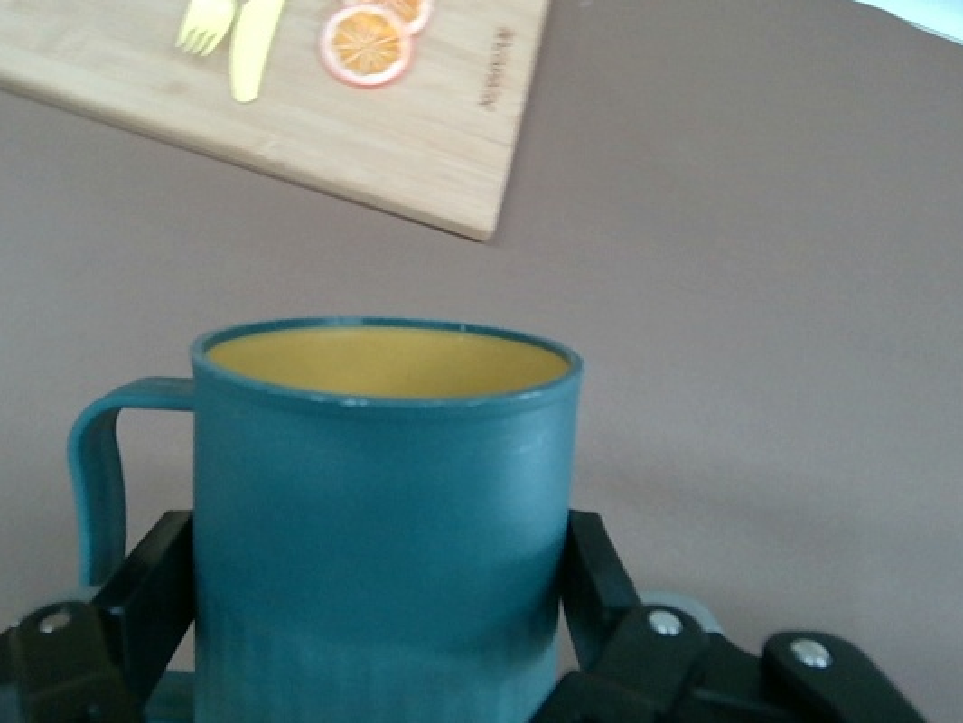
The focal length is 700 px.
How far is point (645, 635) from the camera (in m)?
0.106
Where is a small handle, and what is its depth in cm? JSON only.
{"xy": [96, 461], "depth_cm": 14.1}
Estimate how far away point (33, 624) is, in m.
0.107
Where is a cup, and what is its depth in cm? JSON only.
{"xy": [385, 460], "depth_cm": 10.4}
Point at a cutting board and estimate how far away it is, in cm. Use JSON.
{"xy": [76, 31], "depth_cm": 41.4}
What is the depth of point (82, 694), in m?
0.085
